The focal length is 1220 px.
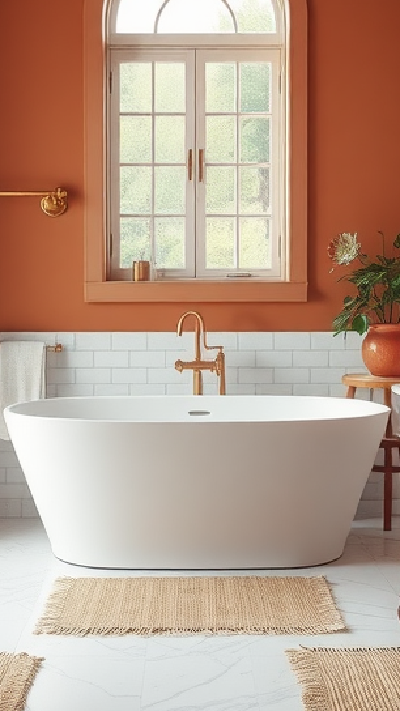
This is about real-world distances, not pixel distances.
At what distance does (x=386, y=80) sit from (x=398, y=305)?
3.55 feet

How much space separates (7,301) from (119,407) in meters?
0.79

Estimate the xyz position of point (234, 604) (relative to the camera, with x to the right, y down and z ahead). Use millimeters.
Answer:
(126, 907, 4446)

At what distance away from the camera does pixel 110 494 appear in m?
4.77

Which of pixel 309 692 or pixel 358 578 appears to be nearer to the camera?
pixel 309 692

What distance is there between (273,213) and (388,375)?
1.04 m

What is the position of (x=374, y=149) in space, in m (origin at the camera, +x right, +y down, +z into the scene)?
(0.84, -0.99, 5.87)

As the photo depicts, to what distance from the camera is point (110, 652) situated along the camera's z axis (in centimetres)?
393

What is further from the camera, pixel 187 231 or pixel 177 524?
pixel 187 231

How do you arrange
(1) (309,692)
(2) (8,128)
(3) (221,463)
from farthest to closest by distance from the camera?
(2) (8,128) → (3) (221,463) → (1) (309,692)

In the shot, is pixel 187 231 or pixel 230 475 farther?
pixel 187 231

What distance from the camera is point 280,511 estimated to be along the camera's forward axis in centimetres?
483

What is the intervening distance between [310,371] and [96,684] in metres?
2.62

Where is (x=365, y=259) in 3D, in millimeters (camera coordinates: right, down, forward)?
(800, -465, 5892)

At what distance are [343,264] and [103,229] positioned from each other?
3.83 ft

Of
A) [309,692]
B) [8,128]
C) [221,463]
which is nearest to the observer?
[309,692]

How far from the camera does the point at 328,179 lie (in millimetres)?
5871

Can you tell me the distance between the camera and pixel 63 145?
231 inches

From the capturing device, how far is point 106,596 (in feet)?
15.0

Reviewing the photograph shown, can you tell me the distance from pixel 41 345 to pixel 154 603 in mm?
1756

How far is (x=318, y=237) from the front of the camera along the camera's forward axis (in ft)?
19.4

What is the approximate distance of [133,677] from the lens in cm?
368

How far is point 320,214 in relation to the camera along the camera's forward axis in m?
5.89
